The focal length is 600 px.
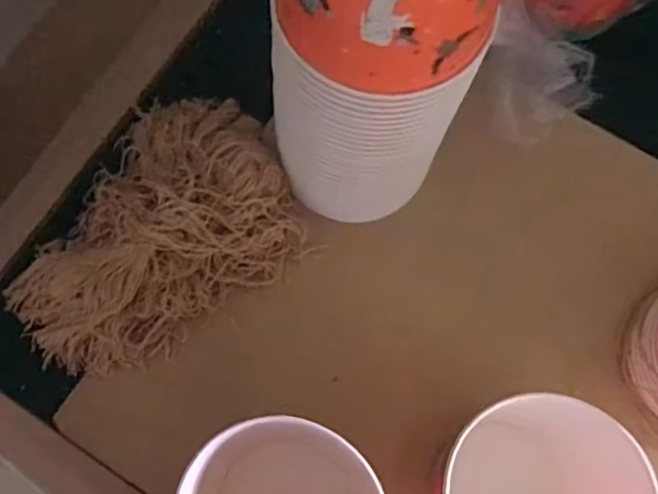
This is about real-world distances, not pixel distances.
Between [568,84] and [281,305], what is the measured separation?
38.7 cm

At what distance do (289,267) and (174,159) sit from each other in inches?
6.21

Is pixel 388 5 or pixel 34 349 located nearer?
pixel 388 5

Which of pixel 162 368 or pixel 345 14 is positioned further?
pixel 162 368

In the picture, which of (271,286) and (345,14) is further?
(271,286)

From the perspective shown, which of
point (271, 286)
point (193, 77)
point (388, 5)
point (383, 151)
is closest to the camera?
point (388, 5)

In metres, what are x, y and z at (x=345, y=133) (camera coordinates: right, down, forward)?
(0.011, -0.094, 0.537)

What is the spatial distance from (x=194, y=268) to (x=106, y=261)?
8.6 cm

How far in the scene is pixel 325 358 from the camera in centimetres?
63.0

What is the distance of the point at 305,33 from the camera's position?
42.6cm

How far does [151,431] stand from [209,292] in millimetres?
157

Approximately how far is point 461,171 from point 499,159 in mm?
43

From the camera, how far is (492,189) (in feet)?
2.291

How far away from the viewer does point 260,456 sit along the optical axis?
1.865 feet

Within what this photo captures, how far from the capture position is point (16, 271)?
0.603 m

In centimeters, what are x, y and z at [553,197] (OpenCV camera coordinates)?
(24.6, -4.9, 69.6)

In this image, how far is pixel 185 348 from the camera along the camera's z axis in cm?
59.6

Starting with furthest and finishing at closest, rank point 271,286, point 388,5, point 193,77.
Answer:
point 193,77
point 271,286
point 388,5

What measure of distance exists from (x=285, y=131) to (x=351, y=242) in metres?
0.146

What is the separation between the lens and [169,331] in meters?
0.590

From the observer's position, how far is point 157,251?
0.568 meters

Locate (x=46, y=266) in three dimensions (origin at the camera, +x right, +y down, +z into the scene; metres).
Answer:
(-0.294, 0.021, 0.602)

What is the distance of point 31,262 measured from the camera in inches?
23.90
